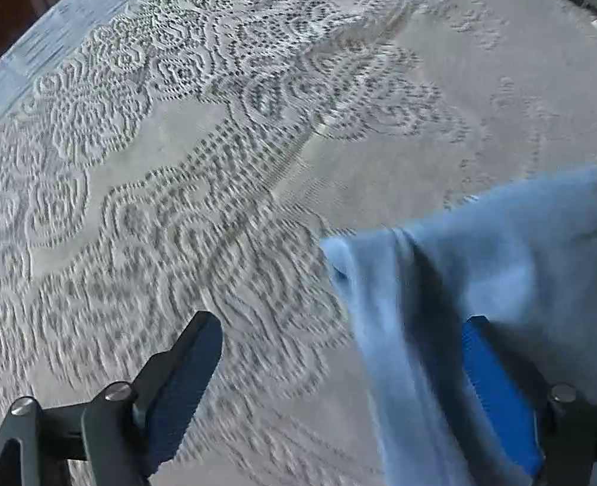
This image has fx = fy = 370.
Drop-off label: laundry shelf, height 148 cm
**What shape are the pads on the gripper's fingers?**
Flat and roughly rectangular

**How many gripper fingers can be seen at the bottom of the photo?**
There are two gripper fingers.

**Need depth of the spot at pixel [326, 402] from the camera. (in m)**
0.151

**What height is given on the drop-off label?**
The label gives a height of 148 cm.

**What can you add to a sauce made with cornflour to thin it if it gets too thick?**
A little water or stock

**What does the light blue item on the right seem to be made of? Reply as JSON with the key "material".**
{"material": "fabric"}

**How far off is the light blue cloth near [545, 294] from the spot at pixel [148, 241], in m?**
0.179

